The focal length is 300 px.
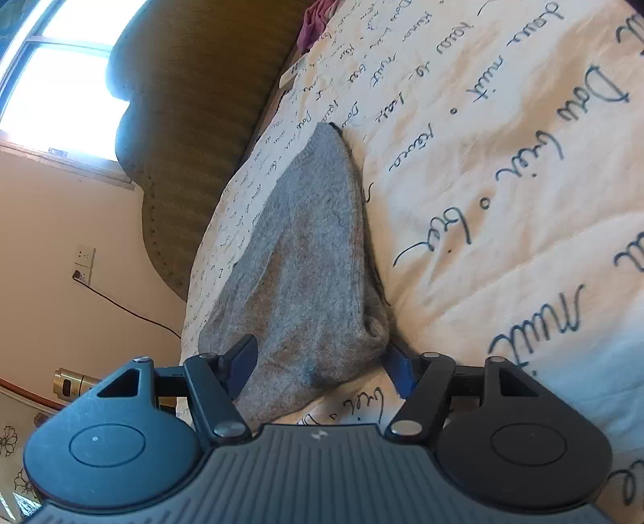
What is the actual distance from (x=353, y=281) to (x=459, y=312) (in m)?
0.056

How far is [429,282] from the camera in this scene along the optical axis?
0.450 ft

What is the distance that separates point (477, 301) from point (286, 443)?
0.094 metres

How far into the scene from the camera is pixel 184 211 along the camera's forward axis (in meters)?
1.067

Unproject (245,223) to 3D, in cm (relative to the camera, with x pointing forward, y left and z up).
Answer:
(51.6, 13.1, 8.5)

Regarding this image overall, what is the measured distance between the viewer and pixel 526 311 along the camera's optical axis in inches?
3.52

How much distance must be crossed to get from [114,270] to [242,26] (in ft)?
3.897

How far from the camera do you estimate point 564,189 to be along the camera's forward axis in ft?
0.270

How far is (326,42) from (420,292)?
0.513 m

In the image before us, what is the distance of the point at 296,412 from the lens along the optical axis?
178mm

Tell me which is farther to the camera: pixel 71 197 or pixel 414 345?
pixel 71 197

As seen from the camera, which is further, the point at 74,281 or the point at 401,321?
the point at 74,281

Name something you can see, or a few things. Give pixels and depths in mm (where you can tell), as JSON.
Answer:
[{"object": "brown padded headboard", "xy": [193, 121], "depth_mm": 1005}, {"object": "cable", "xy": [124, 308]}, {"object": "bright window", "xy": [52, 81]}, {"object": "bedspread", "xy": [503, 181], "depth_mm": 110}]

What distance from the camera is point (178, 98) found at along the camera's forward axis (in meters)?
0.955

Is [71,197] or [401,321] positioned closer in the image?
[401,321]

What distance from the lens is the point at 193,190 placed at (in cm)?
106.6

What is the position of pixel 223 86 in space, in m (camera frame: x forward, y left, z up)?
(1.019, 0.394, 0.757)

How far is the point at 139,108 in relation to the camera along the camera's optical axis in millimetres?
900
